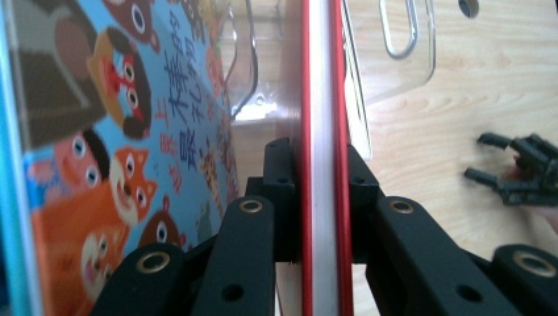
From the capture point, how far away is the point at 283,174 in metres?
0.086

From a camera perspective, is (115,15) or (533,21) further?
(533,21)

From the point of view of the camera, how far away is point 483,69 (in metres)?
0.488

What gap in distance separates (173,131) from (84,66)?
6.7 cm

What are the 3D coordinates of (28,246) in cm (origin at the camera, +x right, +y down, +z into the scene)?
(-5.7, 2.0, 6.5)

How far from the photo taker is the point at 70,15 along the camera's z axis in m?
0.088

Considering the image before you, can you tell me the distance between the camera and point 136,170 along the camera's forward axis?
0.113 m

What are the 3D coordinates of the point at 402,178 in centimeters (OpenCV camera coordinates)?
(17.9, 3.0, 40.8)

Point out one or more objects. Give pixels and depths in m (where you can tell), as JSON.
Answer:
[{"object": "blue picture book", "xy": [119, 144], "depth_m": 0.104}, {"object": "red book", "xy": [321, 99]}]

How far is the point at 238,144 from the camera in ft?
1.093

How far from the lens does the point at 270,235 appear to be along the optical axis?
0.208ft

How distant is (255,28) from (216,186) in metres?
0.222

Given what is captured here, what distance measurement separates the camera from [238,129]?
13.17 inches

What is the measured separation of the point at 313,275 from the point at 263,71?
313mm

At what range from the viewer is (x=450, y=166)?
1.453 feet

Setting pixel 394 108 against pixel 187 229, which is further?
pixel 394 108

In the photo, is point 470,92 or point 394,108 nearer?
point 394,108
